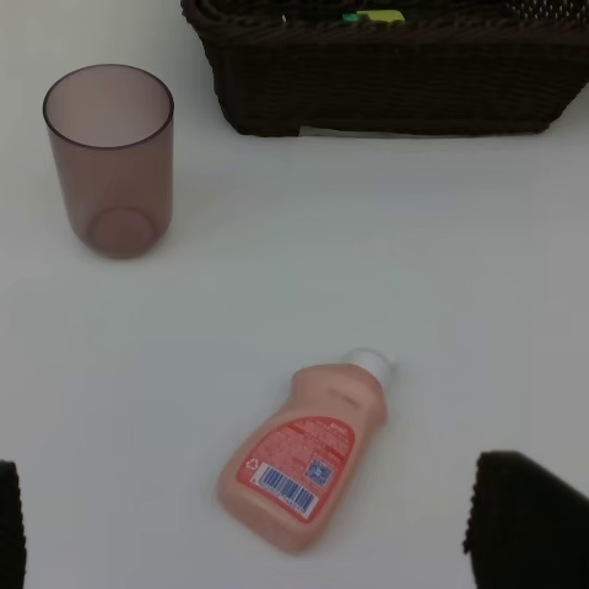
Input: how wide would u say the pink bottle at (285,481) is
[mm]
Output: about 46 millimeters
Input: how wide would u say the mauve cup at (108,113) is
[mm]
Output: about 64 millimeters
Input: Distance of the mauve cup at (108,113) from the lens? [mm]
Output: about 438 millimeters
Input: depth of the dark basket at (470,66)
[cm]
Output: about 47.3 centimeters
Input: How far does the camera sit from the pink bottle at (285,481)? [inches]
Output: about 13.9 inches
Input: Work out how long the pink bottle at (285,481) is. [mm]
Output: about 116 millimeters
